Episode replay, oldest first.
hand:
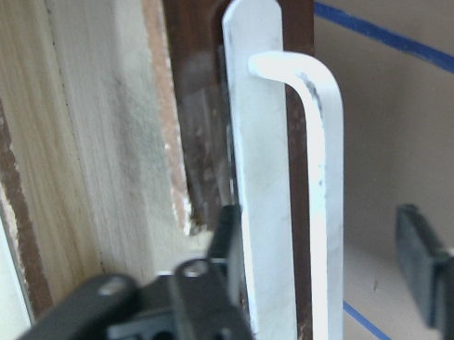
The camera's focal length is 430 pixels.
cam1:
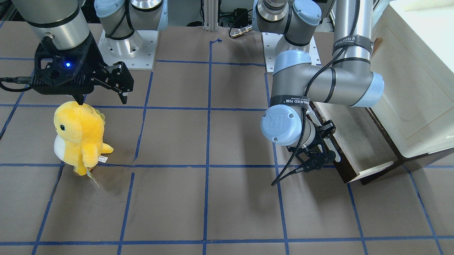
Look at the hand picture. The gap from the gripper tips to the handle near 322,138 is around 34 mm.
